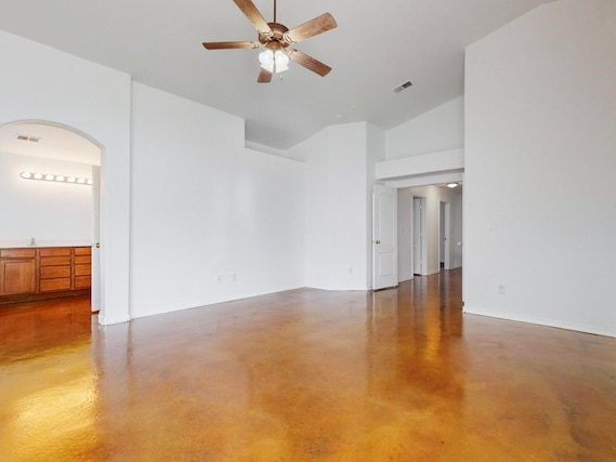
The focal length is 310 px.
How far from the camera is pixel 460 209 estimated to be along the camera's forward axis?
11167 mm

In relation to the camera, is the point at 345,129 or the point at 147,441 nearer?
the point at 147,441

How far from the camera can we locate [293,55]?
294cm

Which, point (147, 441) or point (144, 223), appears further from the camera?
point (144, 223)

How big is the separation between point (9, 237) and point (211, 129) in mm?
4132

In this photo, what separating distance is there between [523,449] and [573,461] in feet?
0.71

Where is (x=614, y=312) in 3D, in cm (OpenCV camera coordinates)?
(355, 94, 356)

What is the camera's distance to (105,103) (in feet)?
13.2

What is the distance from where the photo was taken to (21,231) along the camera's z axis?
226 inches

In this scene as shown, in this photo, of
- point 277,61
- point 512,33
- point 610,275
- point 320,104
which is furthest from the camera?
point 320,104

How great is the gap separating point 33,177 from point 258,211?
418 centimetres

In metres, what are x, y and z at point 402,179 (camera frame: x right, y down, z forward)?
(2.02, -1.12, 6.65)

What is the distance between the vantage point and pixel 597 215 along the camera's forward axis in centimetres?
365

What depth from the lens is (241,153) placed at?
5664 mm

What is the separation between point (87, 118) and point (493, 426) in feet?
16.5

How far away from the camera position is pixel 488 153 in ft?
14.6

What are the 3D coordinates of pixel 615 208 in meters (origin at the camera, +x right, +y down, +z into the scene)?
(3.56, -0.26, 3.55)

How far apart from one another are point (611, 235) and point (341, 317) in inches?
133

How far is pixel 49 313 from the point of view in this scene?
4.68m

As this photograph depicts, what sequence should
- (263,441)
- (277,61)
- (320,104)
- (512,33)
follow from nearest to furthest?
(263,441) < (277,61) < (512,33) < (320,104)

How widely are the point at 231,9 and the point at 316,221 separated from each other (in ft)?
13.7

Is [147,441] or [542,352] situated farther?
[542,352]

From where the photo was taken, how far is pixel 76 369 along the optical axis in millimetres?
2745
